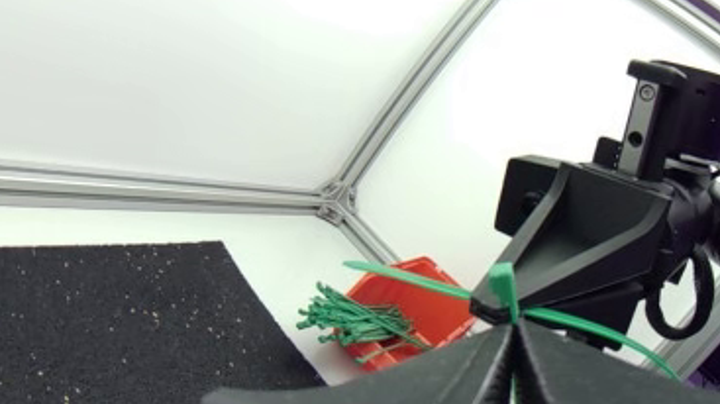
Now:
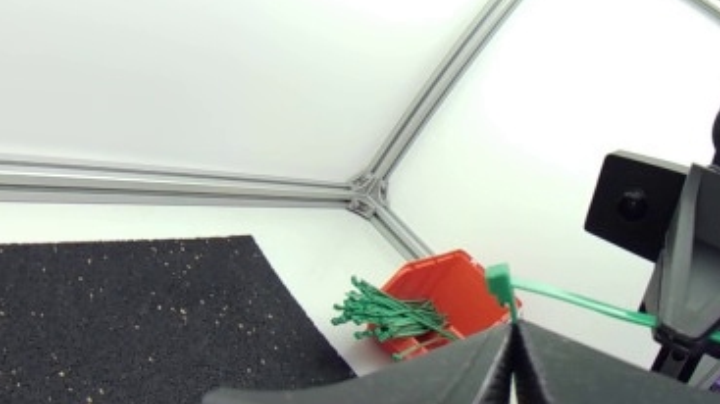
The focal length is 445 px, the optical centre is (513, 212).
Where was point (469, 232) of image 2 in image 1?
[436, 239]
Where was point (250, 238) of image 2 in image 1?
[220, 244]
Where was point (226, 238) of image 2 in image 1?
[197, 243]
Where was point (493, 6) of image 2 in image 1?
[461, 16]
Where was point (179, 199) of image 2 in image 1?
[152, 204]
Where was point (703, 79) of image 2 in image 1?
hidden
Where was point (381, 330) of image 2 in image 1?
[344, 334]
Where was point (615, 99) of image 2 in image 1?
[579, 108]
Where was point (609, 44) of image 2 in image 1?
[574, 54]
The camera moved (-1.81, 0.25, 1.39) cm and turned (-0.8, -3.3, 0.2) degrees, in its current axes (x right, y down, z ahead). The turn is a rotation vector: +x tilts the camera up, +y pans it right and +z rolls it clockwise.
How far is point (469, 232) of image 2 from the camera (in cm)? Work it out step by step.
Match in image 1: (436, 239)
Lens distortion: small
With the camera's turn undone = (436, 239) rotated by (0.8, 3.3, -0.2) degrees = (462, 233)
Parallax in x = 462 - 469 = -7 px, too small to triangulate
Depth ≈ 87.4 cm
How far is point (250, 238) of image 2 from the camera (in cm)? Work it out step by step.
Match in image 1: (220, 244)
Lens distortion: too large to triangulate
Depth ≈ 55.0 cm
